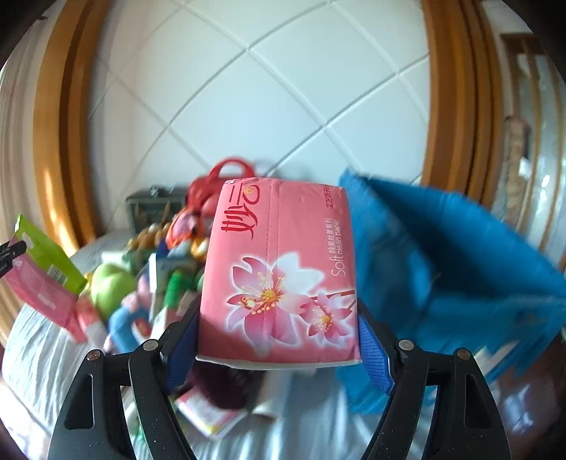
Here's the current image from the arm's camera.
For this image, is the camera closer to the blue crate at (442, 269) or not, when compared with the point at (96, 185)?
yes
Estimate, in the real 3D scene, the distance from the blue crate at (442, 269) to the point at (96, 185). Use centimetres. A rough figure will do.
The real-world distance between the blue crate at (442, 269) and the point at (96, 185) is approximately 143 cm.
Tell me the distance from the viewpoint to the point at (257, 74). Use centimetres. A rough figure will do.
The camera sees the point at (257, 74) at a depth of 61 cm.
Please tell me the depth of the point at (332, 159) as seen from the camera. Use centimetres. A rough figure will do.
The estimated depth of the point at (332, 159) from the camera is 77 cm.
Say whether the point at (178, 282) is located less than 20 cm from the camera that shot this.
no
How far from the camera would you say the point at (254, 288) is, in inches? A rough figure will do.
The camera is separated from the point at (254, 288) by 4 in.
